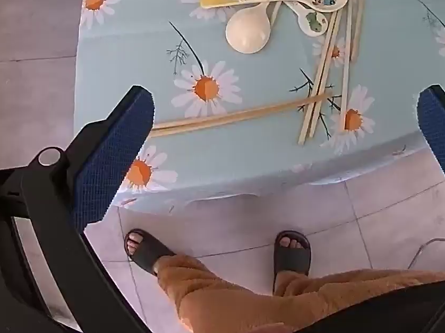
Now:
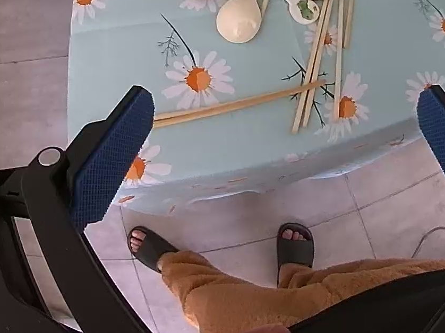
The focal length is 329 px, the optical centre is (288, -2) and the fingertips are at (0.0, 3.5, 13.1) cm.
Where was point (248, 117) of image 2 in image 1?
[255, 128]
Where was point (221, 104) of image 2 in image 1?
[229, 114]
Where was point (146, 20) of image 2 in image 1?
[155, 28]
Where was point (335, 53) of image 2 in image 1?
[342, 66]
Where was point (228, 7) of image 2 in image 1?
[237, 17]
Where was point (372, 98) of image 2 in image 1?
[378, 112]
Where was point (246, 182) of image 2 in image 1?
[249, 188]
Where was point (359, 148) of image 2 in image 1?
[362, 158]
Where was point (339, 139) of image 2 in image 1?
[344, 151]
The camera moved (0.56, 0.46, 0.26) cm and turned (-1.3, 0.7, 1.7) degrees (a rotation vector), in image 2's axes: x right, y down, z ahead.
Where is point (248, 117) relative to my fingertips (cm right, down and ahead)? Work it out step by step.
Match in image 1: (255, 128)
Lens distortion: small
Corrected for the turn = (255, 128) rotated by (1.3, -0.7, -1.7) degrees = (255, 121)
Parallax in x = 255 - 248 = 7 px, too small to triangulate
Depth ≈ 26.8 cm
Right of the camera ≈ -3.4 cm
Down from the camera ≈ 10.3 cm
From the fingertips = (right, down, depth) - fingertips = (-3.4, 10.3, 26.8) - (0.0, 3.5, 13.1) = (-3.4, 6.8, 13.7) cm
Would the fingertips close on that exact spot? no
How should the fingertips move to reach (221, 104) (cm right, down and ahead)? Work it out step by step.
Match in image 1: (229, 114)
Lens distortion: small
Corrected for the turn = (229, 114) rotated by (1.3, -0.7, -1.7) degrees = (229, 108)
Parallax in x = 229 - 221 = 8 px, too small to triangulate
Depth ≈ 26.9 cm
Right of the camera ≈ -5.8 cm
Down from the camera ≈ 9.2 cm
From the fingertips = (right, down, depth) - fingertips = (-5.8, 9.2, 26.9) - (0.0, 3.5, 13.1) = (-5.8, 5.7, 13.8) cm
Would the fingertips close on that exact spot? no
